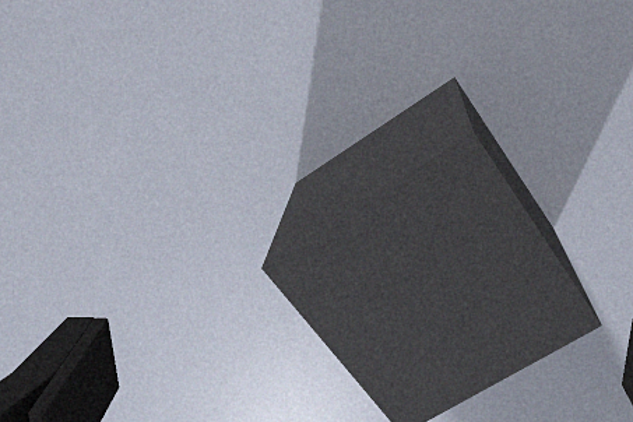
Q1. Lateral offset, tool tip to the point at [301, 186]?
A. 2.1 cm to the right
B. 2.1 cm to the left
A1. B.

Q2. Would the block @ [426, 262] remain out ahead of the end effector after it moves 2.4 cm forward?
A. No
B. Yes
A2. B.

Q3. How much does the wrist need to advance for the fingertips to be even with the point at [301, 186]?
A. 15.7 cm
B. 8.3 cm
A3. B.

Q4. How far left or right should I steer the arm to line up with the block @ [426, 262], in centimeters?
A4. 1.2 cm to the right

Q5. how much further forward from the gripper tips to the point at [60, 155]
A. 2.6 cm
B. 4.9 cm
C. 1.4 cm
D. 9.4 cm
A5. D.

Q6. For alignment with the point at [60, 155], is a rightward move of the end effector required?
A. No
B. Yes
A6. A.

